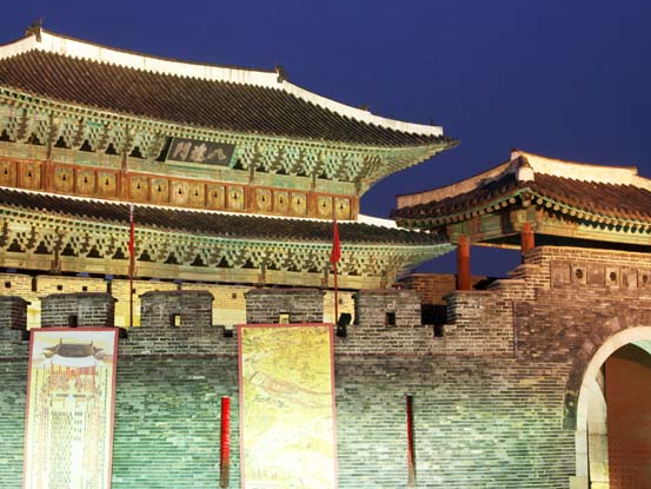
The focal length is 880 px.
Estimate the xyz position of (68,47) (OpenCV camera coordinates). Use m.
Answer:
(-7.46, -5.71, 25.36)

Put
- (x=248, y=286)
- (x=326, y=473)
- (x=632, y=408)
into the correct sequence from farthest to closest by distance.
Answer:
(x=248, y=286)
(x=632, y=408)
(x=326, y=473)

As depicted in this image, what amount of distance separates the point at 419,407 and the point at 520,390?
1.81 meters

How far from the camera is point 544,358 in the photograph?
15.2m

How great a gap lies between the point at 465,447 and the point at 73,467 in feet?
21.0

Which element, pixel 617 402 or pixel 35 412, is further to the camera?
pixel 617 402

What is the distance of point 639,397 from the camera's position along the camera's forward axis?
18142mm

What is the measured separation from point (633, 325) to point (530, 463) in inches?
137

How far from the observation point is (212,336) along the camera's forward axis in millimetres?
14302

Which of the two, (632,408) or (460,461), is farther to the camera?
(632,408)

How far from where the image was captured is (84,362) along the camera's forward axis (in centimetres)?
1420

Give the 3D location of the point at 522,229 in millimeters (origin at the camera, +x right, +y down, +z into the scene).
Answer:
(3581, -268, 16384)

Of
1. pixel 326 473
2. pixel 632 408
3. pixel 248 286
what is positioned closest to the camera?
pixel 326 473

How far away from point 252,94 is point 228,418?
15484 mm

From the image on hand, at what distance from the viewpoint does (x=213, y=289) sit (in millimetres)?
23053

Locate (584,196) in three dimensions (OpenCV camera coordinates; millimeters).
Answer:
(4949, -910, 17303)

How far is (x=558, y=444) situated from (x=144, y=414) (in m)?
6.94

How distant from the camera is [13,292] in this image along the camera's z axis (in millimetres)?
20294

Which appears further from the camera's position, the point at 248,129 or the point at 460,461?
the point at 248,129

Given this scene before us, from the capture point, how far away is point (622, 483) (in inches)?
715

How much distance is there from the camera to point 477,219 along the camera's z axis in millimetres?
17370

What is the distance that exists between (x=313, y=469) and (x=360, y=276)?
12.1 m

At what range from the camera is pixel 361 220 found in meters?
26.4
